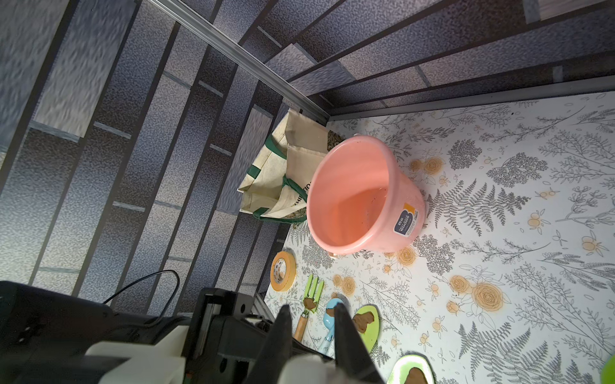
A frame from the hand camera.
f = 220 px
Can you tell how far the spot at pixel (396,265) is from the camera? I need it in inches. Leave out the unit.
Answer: 18.7
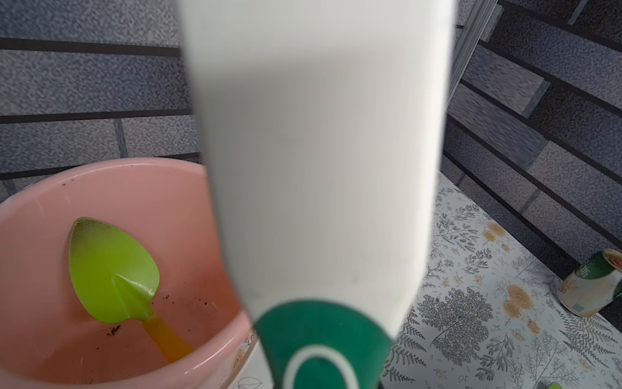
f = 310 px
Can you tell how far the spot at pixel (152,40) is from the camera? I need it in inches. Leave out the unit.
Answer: 17.9
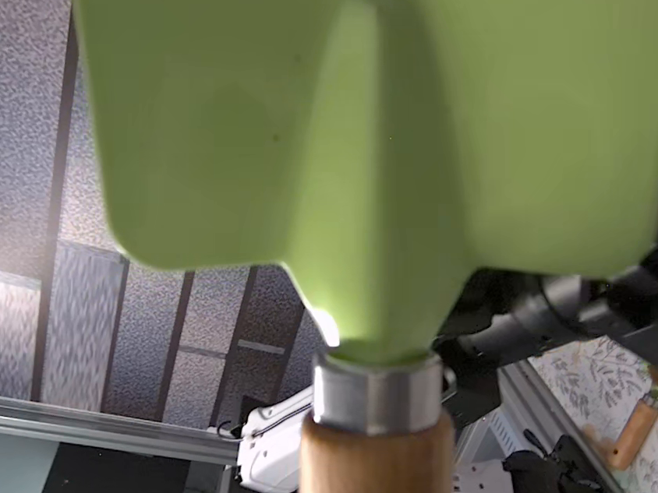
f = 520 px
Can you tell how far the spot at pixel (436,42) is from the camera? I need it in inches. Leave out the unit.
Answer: 2.4
